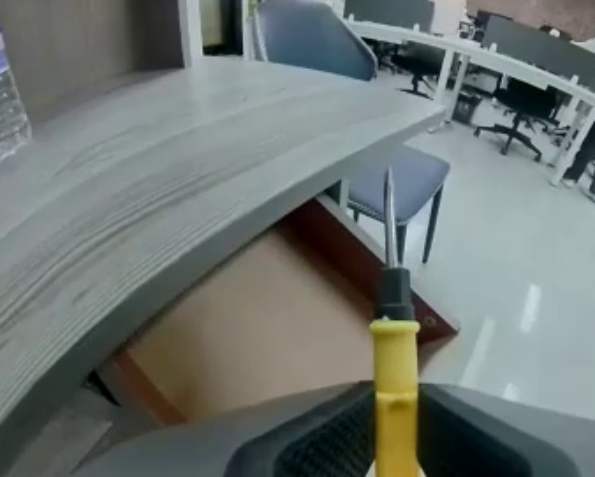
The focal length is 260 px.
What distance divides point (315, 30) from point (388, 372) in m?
0.795

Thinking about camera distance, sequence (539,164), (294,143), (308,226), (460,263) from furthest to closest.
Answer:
(539,164) > (460,263) > (308,226) > (294,143)

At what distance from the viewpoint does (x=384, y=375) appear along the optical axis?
10.0 cm

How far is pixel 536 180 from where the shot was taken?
146.2 cm

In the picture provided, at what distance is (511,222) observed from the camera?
3.778 feet

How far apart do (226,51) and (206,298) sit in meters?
3.562

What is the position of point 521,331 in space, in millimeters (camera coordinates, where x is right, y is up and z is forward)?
(833, -365, 725)

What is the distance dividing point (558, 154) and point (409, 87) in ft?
5.910

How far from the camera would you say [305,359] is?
21.0 centimetres

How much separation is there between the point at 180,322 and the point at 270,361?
7.4 cm

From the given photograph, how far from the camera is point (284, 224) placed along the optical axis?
0.275m

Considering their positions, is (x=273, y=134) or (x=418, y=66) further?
(x=418, y=66)

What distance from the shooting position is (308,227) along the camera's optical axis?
0.841ft

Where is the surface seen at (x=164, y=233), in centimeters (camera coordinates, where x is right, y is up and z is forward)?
(-4.3, 0.2, 8.9)

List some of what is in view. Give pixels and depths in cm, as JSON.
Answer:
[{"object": "yellow-handled screwdriver", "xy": [396, 412], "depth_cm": 9.2}, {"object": "open drawer", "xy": [238, 328], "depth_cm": 21.3}]

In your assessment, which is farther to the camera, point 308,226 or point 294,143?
point 308,226

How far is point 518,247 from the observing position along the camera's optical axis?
102.2cm

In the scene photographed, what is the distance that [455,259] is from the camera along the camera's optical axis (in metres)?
1.018
